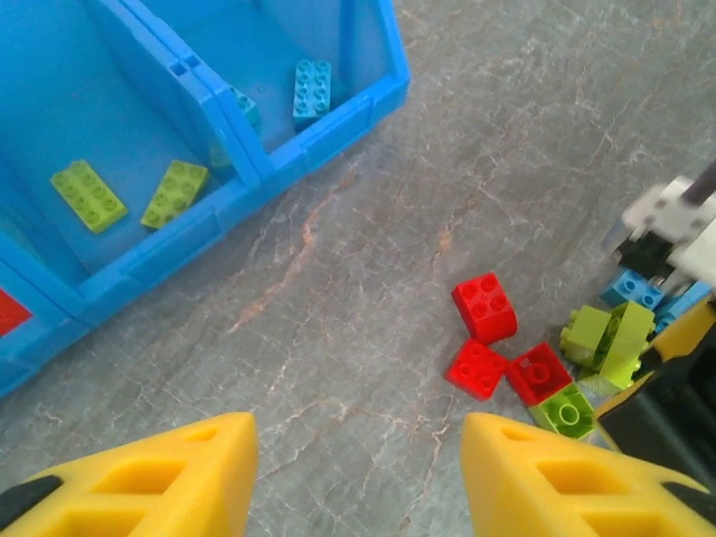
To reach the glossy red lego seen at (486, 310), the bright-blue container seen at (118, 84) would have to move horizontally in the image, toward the right.
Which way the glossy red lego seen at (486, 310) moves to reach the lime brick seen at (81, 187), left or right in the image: left.
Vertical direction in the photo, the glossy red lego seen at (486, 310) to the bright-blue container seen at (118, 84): up.
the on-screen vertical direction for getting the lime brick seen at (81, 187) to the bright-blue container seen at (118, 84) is up
